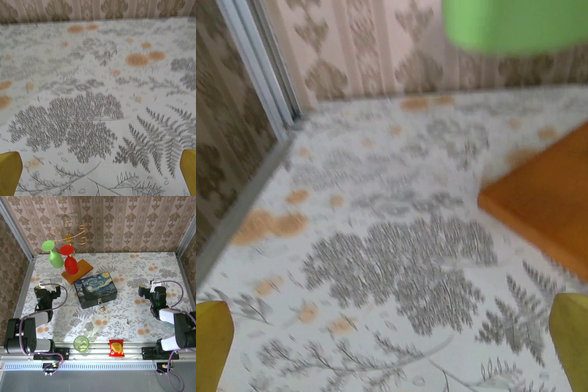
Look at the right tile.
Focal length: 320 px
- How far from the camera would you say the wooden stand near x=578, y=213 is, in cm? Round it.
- 24 cm or so.
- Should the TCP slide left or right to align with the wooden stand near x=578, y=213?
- Right, no doubt.
